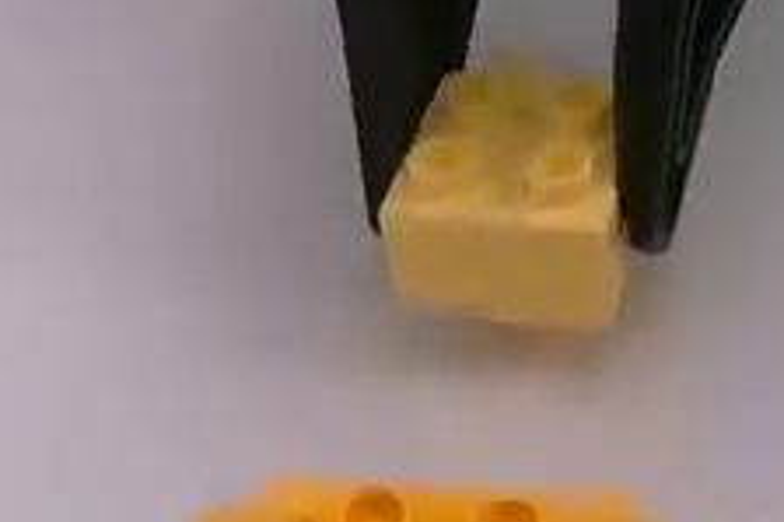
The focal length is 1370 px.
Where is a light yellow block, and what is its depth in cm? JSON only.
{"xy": [498, 222], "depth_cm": 18.6}
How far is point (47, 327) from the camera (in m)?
0.226
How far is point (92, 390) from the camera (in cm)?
21.5
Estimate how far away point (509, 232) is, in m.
0.186
